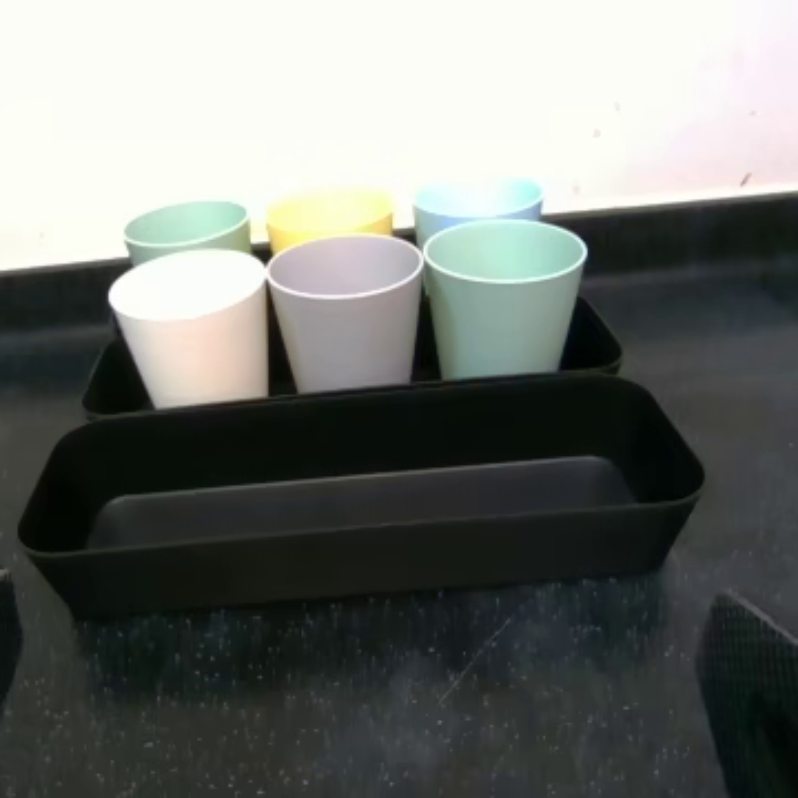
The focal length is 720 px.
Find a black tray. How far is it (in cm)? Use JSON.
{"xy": [486, 479], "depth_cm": 33.6}
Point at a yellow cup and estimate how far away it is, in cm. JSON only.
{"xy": [340, 211], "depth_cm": 44.5}
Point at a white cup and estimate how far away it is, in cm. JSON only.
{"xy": [220, 353], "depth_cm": 33.6}
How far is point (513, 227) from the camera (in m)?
0.38
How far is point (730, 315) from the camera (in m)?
0.44
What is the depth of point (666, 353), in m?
0.41
